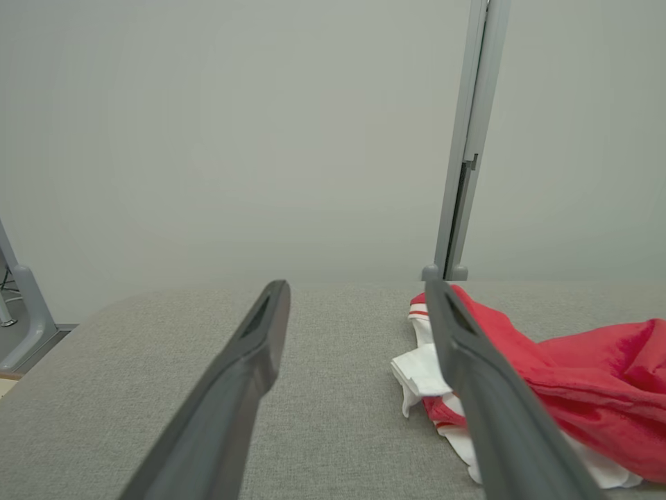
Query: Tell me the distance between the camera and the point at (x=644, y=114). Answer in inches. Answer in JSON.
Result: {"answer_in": 26}
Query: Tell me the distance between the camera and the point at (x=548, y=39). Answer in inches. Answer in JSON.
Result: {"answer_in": 24}
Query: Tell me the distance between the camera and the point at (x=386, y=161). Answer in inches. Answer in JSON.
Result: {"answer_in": 29}
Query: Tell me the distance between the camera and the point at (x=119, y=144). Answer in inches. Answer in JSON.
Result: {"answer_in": 29}
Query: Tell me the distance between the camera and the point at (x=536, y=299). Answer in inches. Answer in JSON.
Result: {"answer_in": 17}
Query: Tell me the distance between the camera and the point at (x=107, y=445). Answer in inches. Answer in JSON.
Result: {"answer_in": 10}
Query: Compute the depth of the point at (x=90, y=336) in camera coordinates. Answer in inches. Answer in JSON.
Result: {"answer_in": 16}
